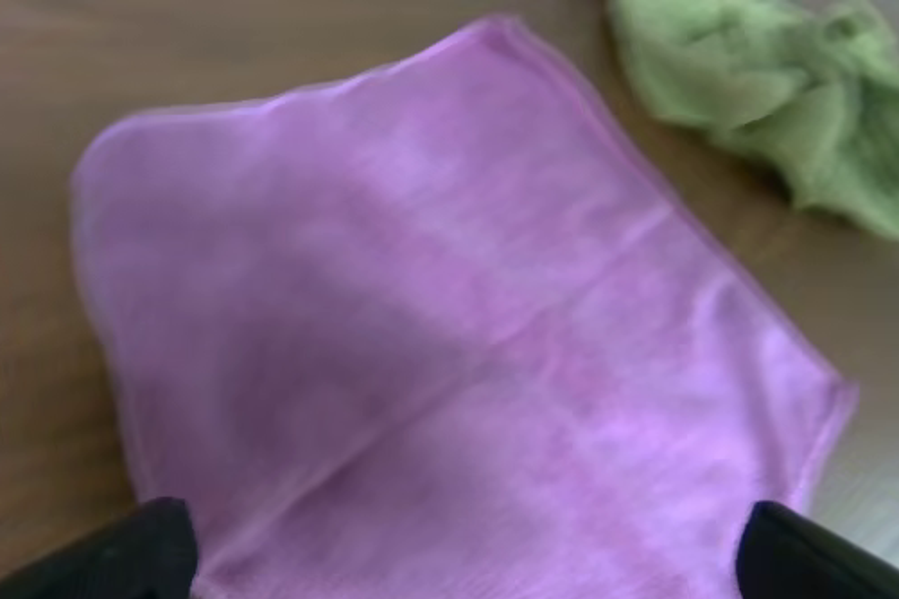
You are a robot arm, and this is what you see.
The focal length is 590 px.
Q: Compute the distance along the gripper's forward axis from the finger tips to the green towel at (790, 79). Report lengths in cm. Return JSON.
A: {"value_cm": 32.9}
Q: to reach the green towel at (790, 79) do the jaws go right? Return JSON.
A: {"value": true}
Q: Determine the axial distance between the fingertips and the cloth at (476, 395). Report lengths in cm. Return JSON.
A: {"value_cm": 12.7}
